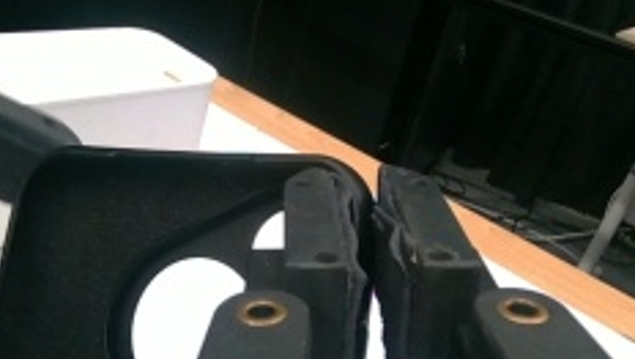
Q1. Is the spot at (384,154) nearer to the camera than the spot at (83,50), or the other way round?
A1. The spot at (83,50).

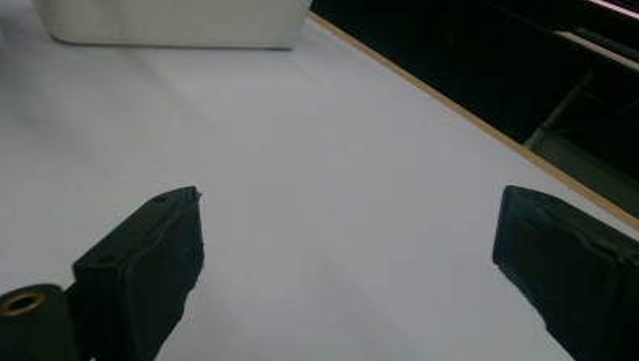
Q2. Is the spot at (543,113) nearer to the camera than the spot at (382,174), or the other way round?
A2. The spot at (382,174).

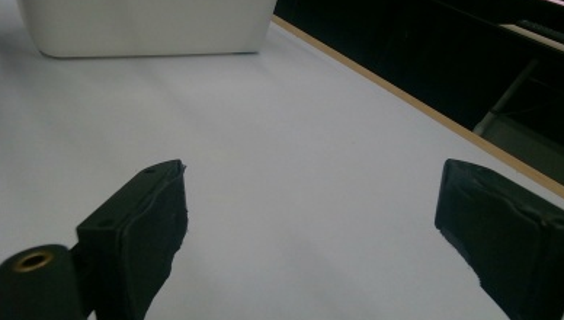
Q3. Is the spot at (394,153) nearer to the camera than the spot at (38,192), or the other way round?
A3. The spot at (38,192).

